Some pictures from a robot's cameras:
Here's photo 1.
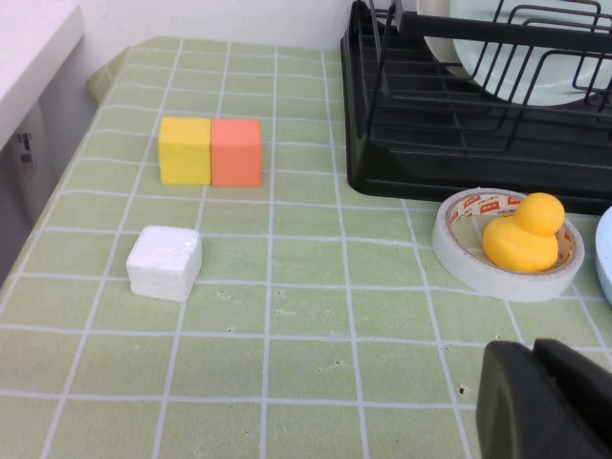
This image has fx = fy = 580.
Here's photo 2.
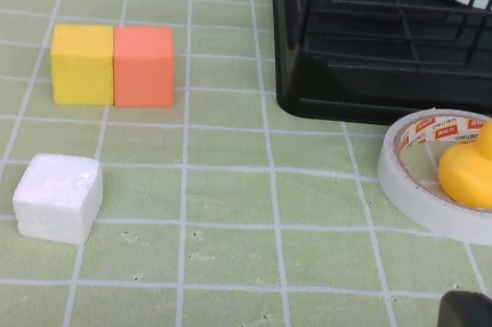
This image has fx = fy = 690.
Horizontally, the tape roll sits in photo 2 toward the right.
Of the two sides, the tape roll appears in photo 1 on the right.
